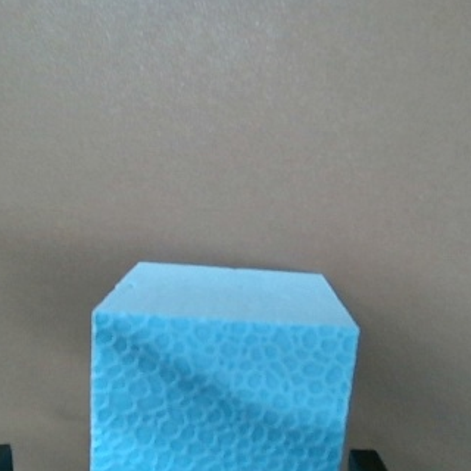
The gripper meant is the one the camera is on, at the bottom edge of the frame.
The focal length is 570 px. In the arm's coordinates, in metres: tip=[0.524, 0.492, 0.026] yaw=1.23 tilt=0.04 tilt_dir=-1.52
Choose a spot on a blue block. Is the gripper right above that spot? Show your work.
Blue block: at (224, 367)
Going straight down, the gripper lands at: (185, 459)
Gap right in the picture ≈ 0.012 m
Gap up in the picture ≈ 0.038 m
Picture right, in the arm's axes = (cos(yaw), sin(yaw)) = (cos(1.23), sin(1.23)) = (0.334, 0.942)
Picture up, in the arm's axes = (-sin(yaw), cos(yaw)) = (-0.942, 0.334)
Move = gap right · picture right + gap up · picture up = 0.012 · (0.334, 0.942) + 0.038 · (-0.942, 0.334) = (-0.032, 0.024) m
Target = tip + move = (0.524, 0.492) + (-0.032, 0.024) = (0.492, 0.516) m
Distance to move = √((-0.032)² + 0.024²) = 0.040 m
Lined up (within 0.02 m)? 0.040 ≥ 0.02, so no
